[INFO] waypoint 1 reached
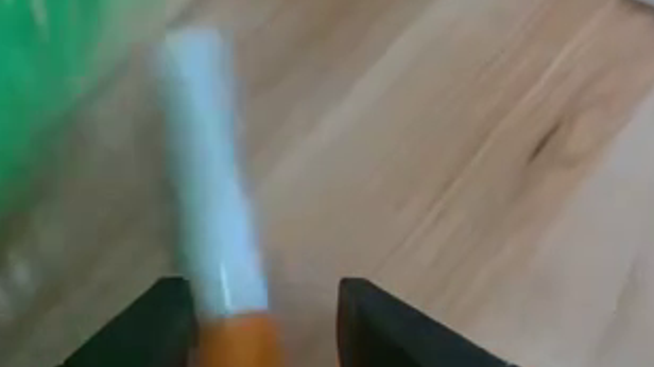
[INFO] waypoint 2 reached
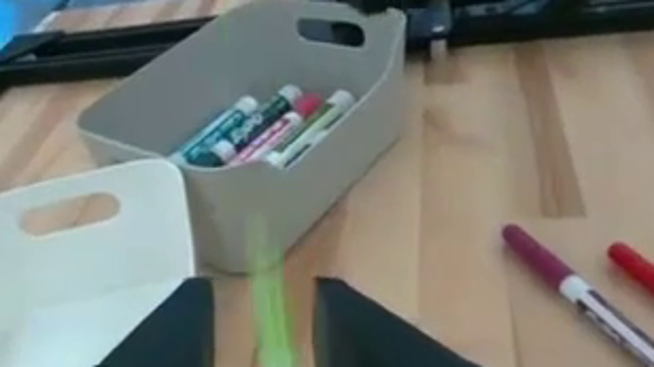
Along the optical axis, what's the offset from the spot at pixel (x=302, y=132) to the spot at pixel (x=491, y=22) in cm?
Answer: 10.3 cm
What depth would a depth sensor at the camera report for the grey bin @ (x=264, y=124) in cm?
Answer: 49.8 cm
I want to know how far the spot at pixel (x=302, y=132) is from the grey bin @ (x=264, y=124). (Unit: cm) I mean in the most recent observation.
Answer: 3.5 cm
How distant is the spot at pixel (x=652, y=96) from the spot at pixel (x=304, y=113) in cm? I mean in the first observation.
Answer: 7.3 cm
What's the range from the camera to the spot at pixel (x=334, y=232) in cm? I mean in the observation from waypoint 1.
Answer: 12.3 cm
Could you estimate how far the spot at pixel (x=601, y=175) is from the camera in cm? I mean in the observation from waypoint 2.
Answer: 43.4 cm
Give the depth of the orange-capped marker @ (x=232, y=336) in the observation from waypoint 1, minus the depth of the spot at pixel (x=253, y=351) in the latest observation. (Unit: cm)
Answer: -24.6 cm
